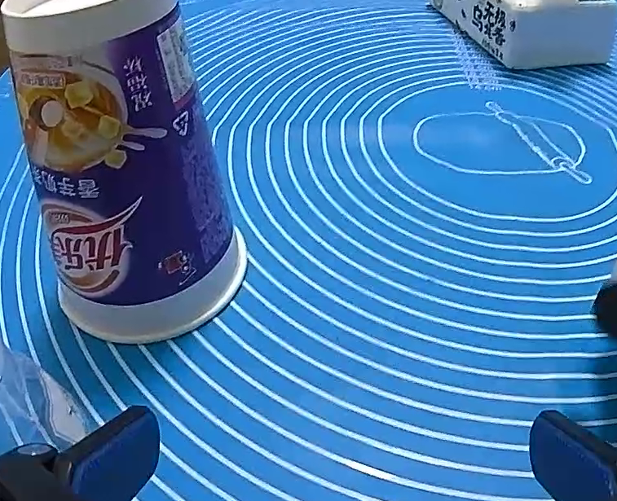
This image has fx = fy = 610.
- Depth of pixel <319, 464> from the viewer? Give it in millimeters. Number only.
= 180
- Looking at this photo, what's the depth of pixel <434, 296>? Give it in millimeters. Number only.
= 230
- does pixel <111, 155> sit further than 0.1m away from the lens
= Yes.
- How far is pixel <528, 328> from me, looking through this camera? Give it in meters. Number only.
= 0.216
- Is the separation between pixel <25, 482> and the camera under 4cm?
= No.
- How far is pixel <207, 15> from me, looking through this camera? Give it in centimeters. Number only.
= 45.2
